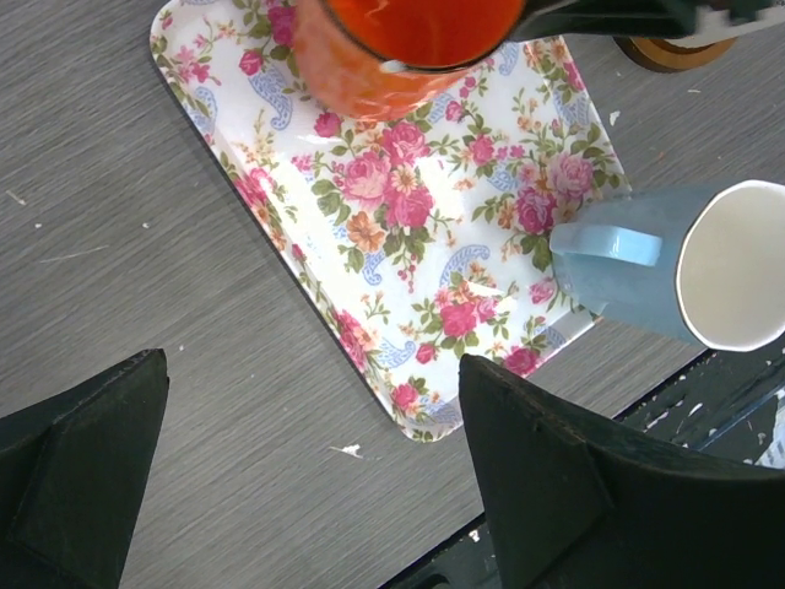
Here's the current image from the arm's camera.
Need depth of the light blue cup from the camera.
The light blue cup sits about 27.3 cm away.
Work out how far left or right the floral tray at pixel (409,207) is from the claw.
It's 5.7 cm to the right.
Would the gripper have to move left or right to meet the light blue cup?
Going by the photo, right.
